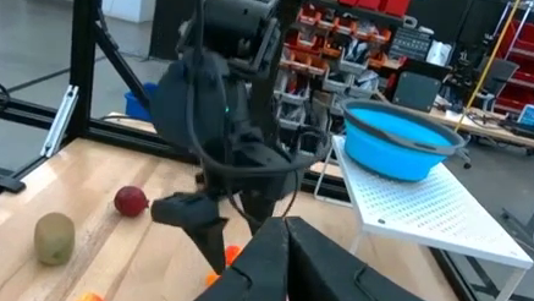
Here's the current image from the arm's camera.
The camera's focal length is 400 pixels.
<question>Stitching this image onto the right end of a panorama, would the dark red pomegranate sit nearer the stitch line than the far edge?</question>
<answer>yes</answer>
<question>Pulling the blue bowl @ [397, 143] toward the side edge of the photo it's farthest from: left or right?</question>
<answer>left</answer>
